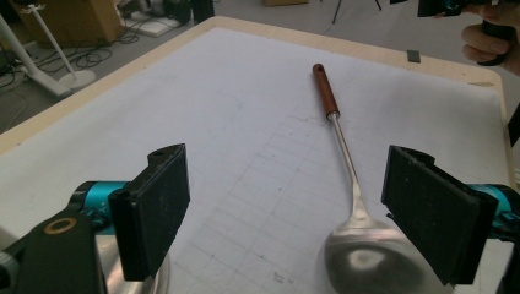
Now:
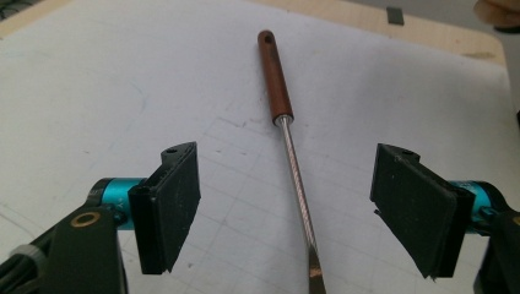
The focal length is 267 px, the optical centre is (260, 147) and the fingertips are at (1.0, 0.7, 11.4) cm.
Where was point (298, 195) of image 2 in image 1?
[345, 156]
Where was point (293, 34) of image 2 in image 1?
[336, 67]
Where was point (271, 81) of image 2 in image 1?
[324, 94]
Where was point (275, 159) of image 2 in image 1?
[328, 139]
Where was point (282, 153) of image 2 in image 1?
[333, 135]
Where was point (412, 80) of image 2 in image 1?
[424, 98]
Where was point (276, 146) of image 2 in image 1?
[328, 132]
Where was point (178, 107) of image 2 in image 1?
[262, 109]
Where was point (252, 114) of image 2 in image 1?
[311, 114]
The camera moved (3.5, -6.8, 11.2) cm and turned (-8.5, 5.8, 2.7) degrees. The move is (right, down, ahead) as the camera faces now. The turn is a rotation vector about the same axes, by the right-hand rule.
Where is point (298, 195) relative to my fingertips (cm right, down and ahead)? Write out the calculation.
In image 1: (345, 156)
Lens distortion: small
Without the rotation = (345, 156) rotated by (8.5, -5.8, -2.7) degrees = (316, 113)
Parallax in y = 113 - 195 = -82 px
Pixels from centre = 113 - 147 = -34 px
Depth = (focal length * move down - pixels from centre * move ahead) / parallax = (267 * (-6.8) - (-34) * 11.2) / (-82) = (-1815.6 - (-380.8)) / (-82) = -1434.8 / (-82) = 17.5 cm
Right of the camera = (x - centre x) * depth / focal length = (298 - 260) * 17.5 / 267 = 2.5 cm
Down from the camera = (y - centre y) * depth / focal length = (195 - 147) * 17.5 / 267 = 3.1 cm
Offset = (right, down, depth) - fingertips = (2.5, 3.1, 17.5) - (1.0, 0.7, 11.4) = (1.5, 2.4, 6.1) cm
Is that point where the fingertips would close? no
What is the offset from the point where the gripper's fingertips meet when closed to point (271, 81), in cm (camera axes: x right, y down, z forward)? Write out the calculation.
In image 1: (324, 94)
Lens distortion: small
Without the rotation = (324, 94) rotated by (8.5, -5.8, -2.7) degrees = (294, 50)
Parallax in y = 50 - 81 = -31 px
Pixels from centre = 50 - 147 = -97 px
Depth = (focal length * move down - pixels from centre * move ahead) / parallax = (267 * (-6.8) - (-97) * 11.2) / (-31) = (-1815.6 - (-1086.4)) / (-31) = -729.2 / (-31) = 23.5 cm
Right of the camera = (x - centre x) * depth / focal length = (271 - 260) * 23.5 / 267 = 1.0 cm
Down from the camera = (y - centre y) * depth / focal length = (81 - 147) * 23.5 / 267 = -5.8 cm
Offset = (right, down, depth) - fingertips = (1.0, -5.8, 23.5) - (1.0, 0.7, 11.4) = (0.0, -6.5, 12.1) cm
Is that point where the fingertips would close? no
